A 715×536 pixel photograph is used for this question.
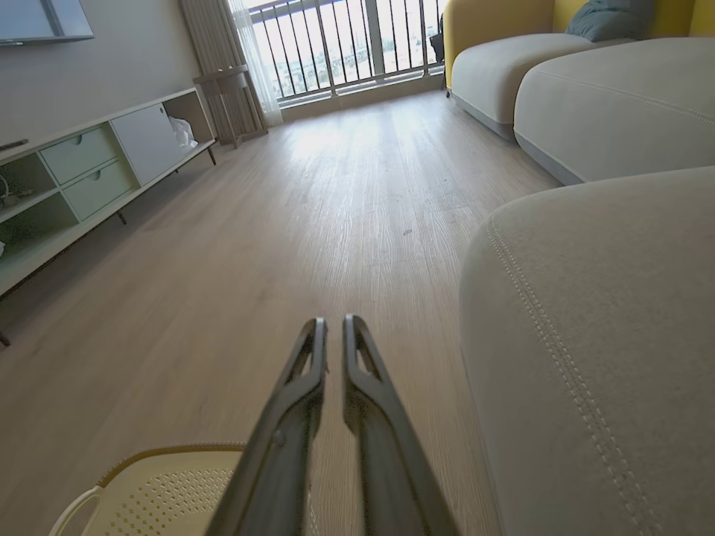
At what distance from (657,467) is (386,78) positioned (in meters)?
3.430

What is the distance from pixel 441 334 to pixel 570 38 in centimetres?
142.4

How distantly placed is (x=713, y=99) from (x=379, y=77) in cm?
291.5

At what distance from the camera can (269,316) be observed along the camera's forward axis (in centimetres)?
91.2

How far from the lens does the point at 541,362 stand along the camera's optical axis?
30.6 centimetres

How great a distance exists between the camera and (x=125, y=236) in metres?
1.584

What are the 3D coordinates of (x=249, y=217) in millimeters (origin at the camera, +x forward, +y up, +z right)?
(1493, 212, -447)

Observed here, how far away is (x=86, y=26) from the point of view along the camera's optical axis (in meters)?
1.677

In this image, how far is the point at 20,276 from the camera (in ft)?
3.421

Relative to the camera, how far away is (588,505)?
235 mm

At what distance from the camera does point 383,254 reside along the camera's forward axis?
1.052 meters

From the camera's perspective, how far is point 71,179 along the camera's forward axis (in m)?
1.249

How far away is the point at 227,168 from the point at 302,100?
128.7cm

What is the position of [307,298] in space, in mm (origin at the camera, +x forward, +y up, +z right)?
(945, -80, -131)

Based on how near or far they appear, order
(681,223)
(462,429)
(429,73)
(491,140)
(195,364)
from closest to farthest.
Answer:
1. (681,223)
2. (462,429)
3. (195,364)
4. (491,140)
5. (429,73)

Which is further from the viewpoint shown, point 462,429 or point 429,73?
point 429,73

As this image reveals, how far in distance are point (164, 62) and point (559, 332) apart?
2.952 m

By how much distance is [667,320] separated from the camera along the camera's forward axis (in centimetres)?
25.6

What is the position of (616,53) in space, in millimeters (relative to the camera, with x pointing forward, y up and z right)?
(1056, 603, 728)

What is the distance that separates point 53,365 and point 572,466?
3.762ft

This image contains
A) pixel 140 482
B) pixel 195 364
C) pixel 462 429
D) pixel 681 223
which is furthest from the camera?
pixel 195 364

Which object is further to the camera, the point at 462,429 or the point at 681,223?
the point at 462,429

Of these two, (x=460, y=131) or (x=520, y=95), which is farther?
(x=460, y=131)
